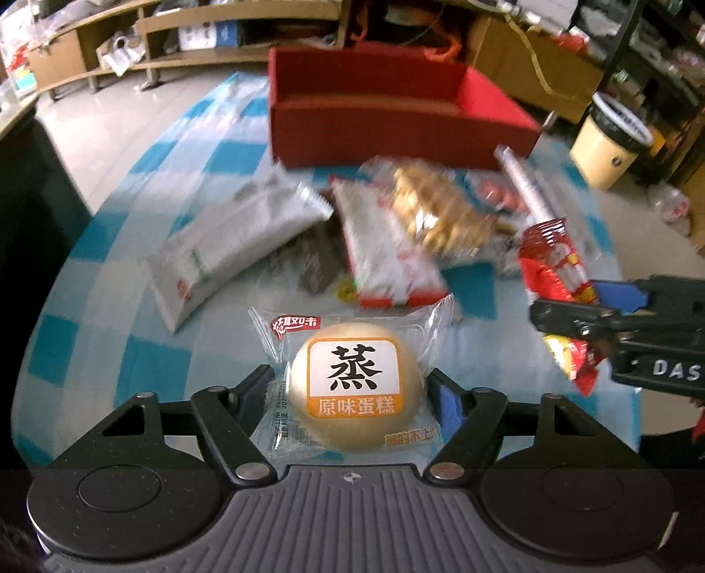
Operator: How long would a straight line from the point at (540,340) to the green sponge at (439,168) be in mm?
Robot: I can't answer that: there isn't a green sponge in the photo.
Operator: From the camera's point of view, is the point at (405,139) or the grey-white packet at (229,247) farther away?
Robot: Seen from the camera, of the grey-white packet at (229,247) and the point at (405,139) the further one is the point at (405,139).
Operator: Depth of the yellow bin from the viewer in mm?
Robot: The scene depth at the yellow bin is 716 millimeters.
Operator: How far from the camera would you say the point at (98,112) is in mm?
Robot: The camera sees the point at (98,112) at a depth of 823 millimeters.
